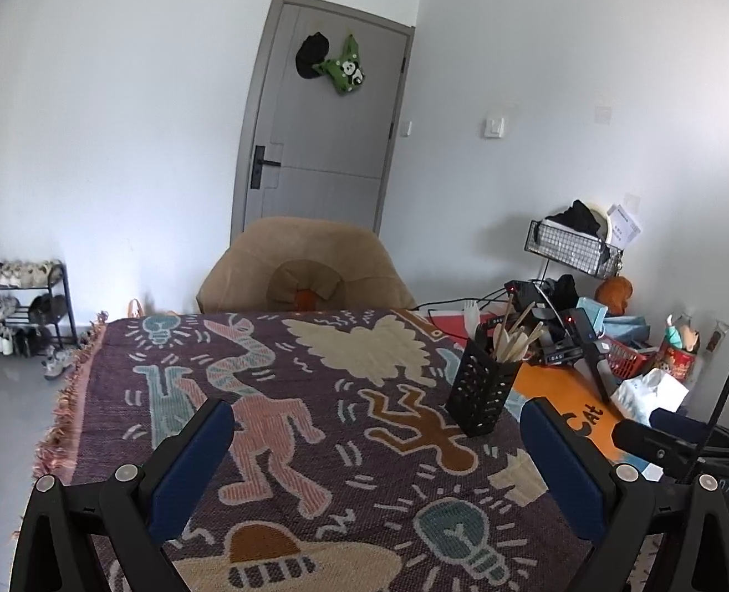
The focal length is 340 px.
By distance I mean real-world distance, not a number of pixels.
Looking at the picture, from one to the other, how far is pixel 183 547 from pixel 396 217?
5.729ft

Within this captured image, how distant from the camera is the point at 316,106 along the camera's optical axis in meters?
1.57

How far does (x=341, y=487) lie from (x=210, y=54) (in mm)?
1817

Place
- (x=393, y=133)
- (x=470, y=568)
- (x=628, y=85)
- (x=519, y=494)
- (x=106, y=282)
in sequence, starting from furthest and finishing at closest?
(x=393, y=133)
(x=106, y=282)
(x=628, y=85)
(x=519, y=494)
(x=470, y=568)

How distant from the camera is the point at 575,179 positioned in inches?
33.03

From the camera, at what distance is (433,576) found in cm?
22.1

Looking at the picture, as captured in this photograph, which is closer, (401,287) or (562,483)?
(562,483)

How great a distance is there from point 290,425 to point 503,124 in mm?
1216

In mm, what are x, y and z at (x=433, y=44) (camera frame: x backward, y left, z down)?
(-1410, -351, -1325)

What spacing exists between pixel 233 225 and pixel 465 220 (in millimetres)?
1133

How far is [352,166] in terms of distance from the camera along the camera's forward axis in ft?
5.86

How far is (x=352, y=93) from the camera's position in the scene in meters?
1.60

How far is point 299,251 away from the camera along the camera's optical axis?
2.873 feet

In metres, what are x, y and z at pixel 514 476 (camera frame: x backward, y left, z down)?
(-0.342, -0.180, 0.219)

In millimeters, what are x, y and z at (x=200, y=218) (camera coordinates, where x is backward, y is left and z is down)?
(-1562, 833, -395)

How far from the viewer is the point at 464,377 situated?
434 millimetres

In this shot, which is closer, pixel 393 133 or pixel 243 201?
pixel 243 201

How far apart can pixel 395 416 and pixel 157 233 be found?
1.59m

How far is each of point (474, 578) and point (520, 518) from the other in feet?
0.32

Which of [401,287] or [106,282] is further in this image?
[106,282]

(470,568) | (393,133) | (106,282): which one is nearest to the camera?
(470,568)

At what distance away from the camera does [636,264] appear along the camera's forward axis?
0.68 m

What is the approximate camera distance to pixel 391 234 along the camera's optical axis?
1.85m
